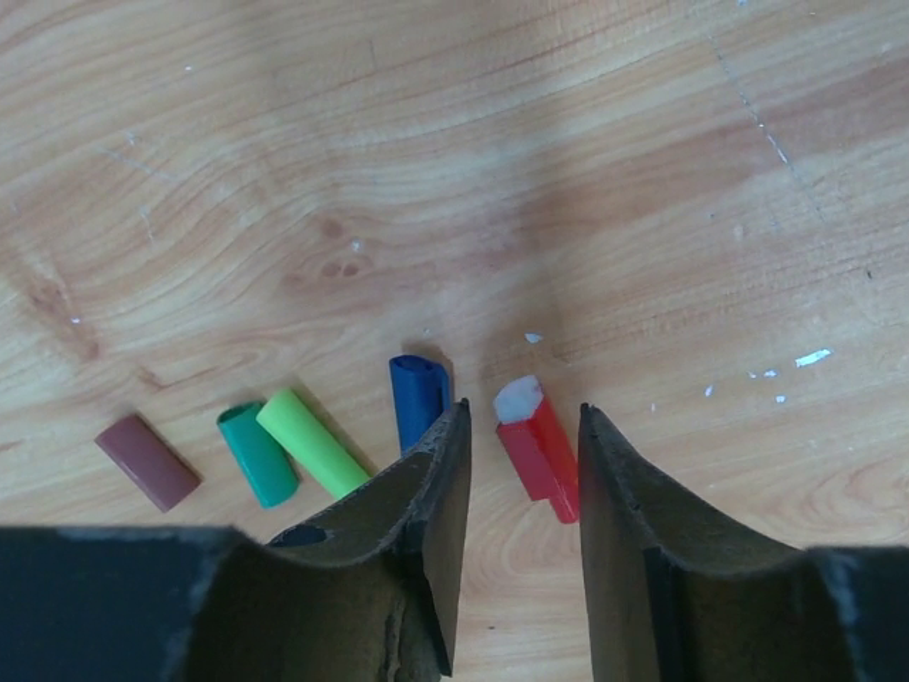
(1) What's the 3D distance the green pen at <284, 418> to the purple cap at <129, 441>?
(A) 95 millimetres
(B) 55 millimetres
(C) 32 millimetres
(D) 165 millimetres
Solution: B
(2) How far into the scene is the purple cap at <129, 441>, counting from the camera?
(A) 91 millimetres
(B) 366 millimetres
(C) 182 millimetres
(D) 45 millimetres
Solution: C
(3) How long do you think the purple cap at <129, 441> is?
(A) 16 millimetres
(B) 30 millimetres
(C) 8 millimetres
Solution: B
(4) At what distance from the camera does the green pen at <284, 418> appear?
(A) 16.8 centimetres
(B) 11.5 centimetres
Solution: A
